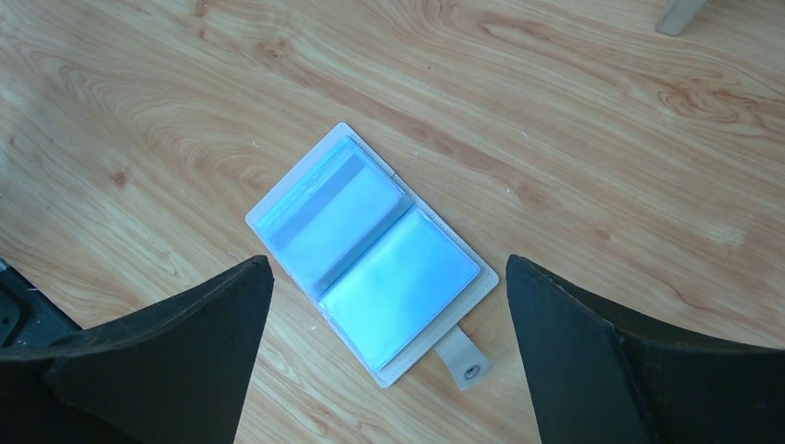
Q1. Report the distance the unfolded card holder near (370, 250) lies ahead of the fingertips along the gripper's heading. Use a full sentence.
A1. Depth-wise, along the approach, the unfolded card holder near (370, 250) lies in front of the fingers by 75 millimetres.

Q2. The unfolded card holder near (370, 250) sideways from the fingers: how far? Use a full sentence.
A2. Taken left-right from the claw, the unfolded card holder near (370, 250) is located 6 millimetres left.

